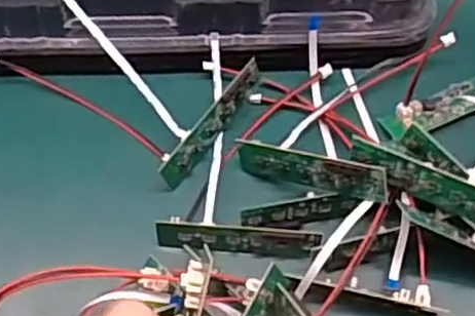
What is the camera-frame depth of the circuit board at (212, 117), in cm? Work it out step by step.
Edge pixels: (258, 69), (163, 181)
Actual size parallel to the image plane ≈ 8.0 cm
Size in pixels = √((258 − 163)² + (181 − 69)²) = 147 px
Focal length ≈ 710 px
Depth = focal length × actual size / size in pixels = 710 × 8.0 / 147 = 38.6 cm
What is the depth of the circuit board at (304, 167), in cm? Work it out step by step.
Edge pixels: (237, 155), (387, 187)
Actual size parallel to the image plane ≈ 7.9 cm
Size in pixels = √((387 − 237)² + (187 − 155)²) = 153 px
Depth = focal length × actual size / size in pixels = 710 × 7.9 / 153 = 36.7 cm
